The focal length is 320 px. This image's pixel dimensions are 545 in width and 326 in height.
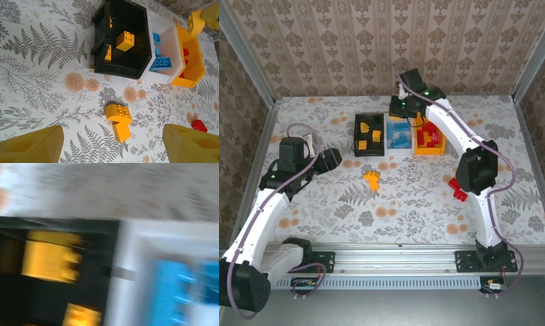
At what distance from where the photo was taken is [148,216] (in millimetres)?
286

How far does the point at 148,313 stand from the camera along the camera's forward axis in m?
0.231

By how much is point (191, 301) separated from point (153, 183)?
11.2cm

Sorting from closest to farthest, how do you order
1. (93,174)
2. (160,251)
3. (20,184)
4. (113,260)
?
1. (113,260)
2. (160,251)
3. (93,174)
4. (20,184)

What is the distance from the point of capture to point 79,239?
24.1cm

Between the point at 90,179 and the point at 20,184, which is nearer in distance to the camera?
the point at 90,179

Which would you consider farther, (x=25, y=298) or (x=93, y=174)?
(x=93, y=174)

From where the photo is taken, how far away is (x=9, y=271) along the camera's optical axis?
27.1 centimetres

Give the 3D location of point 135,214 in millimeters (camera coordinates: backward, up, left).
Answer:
(-291, 26, -22)

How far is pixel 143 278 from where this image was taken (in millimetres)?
213

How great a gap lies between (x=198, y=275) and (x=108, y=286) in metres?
0.075

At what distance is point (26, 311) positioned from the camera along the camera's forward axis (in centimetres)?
29.8

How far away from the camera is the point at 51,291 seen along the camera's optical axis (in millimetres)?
300

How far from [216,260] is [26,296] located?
6.78 inches

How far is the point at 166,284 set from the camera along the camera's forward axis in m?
0.232

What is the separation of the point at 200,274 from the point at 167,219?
62 mm

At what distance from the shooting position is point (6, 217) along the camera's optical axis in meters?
0.242

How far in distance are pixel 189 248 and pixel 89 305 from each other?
11.4 centimetres

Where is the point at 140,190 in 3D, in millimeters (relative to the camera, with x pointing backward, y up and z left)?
(-294, 47, -27)

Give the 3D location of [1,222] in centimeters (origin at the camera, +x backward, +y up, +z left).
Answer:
(-24.2, 1.7, 8.4)

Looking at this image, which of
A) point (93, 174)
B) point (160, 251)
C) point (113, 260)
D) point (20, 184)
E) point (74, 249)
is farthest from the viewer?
point (20, 184)

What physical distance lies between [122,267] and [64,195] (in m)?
0.147
